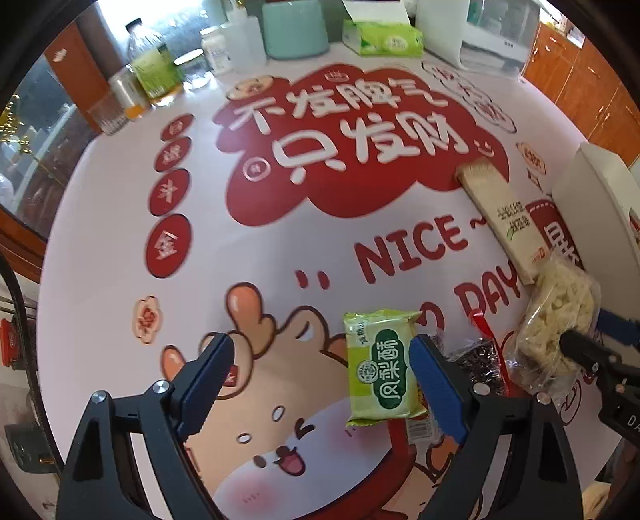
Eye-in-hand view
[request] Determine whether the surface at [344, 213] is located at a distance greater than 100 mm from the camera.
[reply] yep
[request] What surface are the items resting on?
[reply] A table with a cartoon-printed cover
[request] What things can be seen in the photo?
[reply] Food packets, noodles, tissues, bottles, glasses, gripper
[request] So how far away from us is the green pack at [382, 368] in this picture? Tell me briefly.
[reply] Close to 123 mm.
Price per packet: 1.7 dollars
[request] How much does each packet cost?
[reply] Each packet costs 1.7 dollars.
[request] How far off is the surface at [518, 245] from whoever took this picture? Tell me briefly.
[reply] 150 mm, roughly.
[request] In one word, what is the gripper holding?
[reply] Nothing
